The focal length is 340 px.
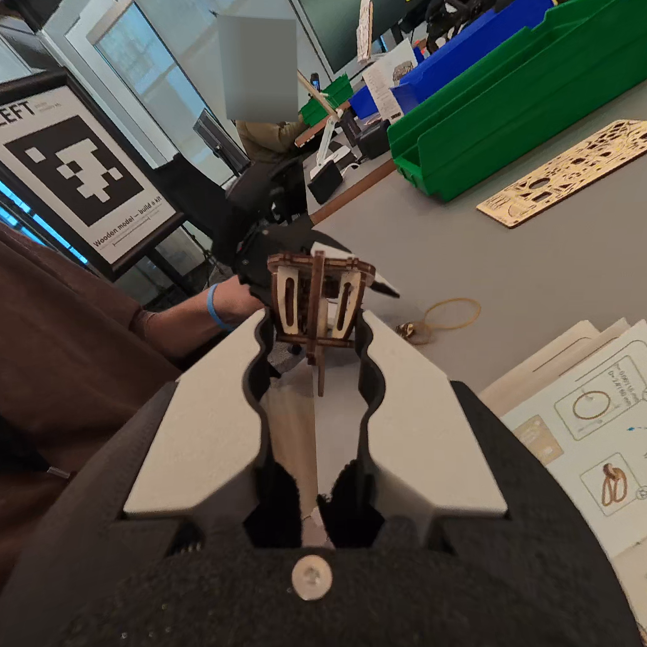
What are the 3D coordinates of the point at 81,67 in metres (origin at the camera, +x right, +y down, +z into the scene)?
(-2.914, -3.044, 4.212)

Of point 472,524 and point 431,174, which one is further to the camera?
point 431,174

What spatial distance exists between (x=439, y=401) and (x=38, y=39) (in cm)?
582.2

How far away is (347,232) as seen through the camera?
2.182ft

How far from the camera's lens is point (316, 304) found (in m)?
0.13

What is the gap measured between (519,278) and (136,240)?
2.150ft

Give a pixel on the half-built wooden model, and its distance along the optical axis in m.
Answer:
[318, 301], 0.127 m

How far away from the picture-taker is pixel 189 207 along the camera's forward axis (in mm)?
1356

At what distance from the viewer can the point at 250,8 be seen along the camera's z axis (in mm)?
4247

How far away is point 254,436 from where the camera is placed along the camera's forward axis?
75 millimetres

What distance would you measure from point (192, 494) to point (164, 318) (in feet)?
1.45

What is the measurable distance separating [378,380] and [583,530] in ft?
0.17

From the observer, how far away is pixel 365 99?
1.60 m

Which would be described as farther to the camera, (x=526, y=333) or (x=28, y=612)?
(x=526, y=333)

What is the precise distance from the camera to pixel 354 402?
0.31 metres

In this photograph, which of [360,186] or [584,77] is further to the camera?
[360,186]

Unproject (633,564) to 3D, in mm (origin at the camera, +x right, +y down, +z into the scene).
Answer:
(134, 105, 140)

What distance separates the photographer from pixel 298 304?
0.449ft
